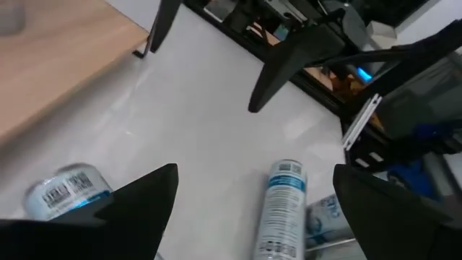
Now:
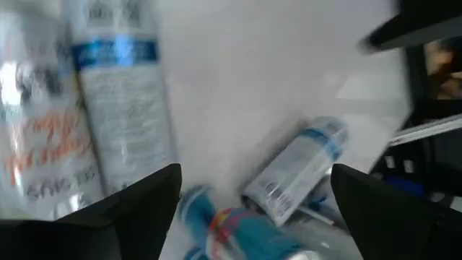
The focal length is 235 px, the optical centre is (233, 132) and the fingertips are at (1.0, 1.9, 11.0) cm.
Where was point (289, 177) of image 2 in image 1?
[280, 226]
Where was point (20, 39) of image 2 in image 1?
out of view
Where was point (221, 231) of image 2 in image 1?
out of view
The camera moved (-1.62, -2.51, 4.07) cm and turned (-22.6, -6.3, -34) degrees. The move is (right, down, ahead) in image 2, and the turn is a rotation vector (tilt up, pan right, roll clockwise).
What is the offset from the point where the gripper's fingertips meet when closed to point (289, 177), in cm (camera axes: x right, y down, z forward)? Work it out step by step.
Same point in image 1: (280, 226)
Lens distortion: small
Corrected for the turn = (280, 226) rotated by (22.6, 6.3, 34) degrees = (270, 151)
Disparity in y = 151 - 177 = -26 px
Pixels from centre = 151 - 132 = 19 px
Depth = (focal length * move down - pixels from centre * move ahead) / disparity = (235 * (-2.51) - 19 * 4.07) / (-26) = (-589.85 - 77.33) / (-26) = -667.18 / (-26) = 25.7 cm
Right of the camera = (x - centre x) * depth / focal length = (289 - 233) * 25.7 / 235 = 6.1 cm
Down from the camera = (y - centre y) * depth / focal length = (177 - 132) * 25.7 / 235 = 4.9 cm
From the fingertips = (right, down, depth) - fingertips = (6.1, 4.9, 25.7) - (1.0, 1.9, 11.0) = (5.1, 3.0, 14.7) cm
If I closed now, would that point be between the fingertips? no
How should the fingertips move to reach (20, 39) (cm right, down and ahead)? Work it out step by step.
Same point in image 1: out of view, so can't triangulate
Estimated depth ≈ 11.9 cm
Right of the camera = (x - centre x) * depth / focal length = (20 - 233) * 11.9 / 235 = -10.8 cm
Down from the camera = (y - centre y) * depth / focal length = (39 - 132) * 11.9 / 235 = -4.7 cm
From the fingertips = (right, down, depth) - fingertips = (-10.8, -4.7, 11.9) - (1.0, 1.9, 11.0) = (-11.8, -6.6, 0.9) cm
If I closed now, would that point be between the fingertips? no
